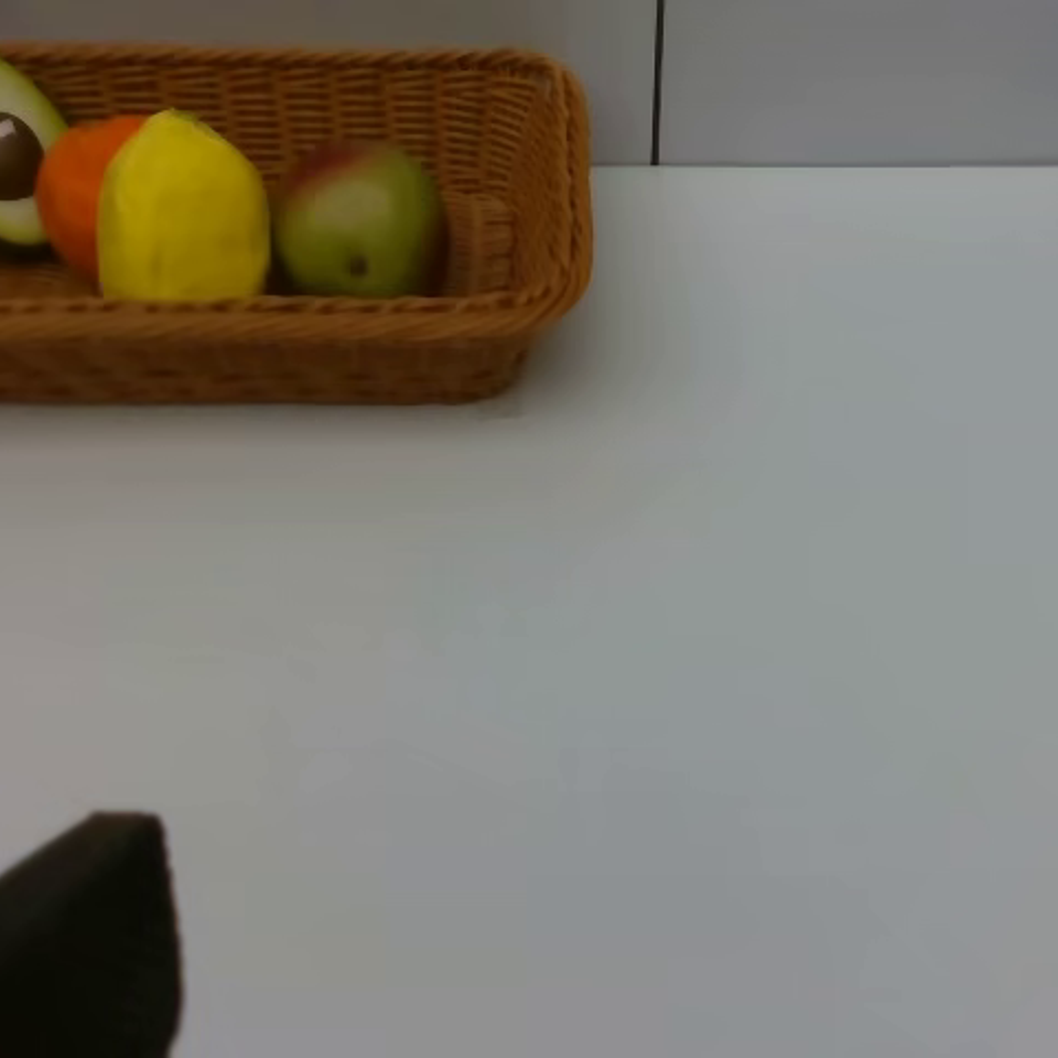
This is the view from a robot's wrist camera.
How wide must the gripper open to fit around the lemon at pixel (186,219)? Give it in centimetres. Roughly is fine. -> roughly 6 cm
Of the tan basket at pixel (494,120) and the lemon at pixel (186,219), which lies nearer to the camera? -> the lemon
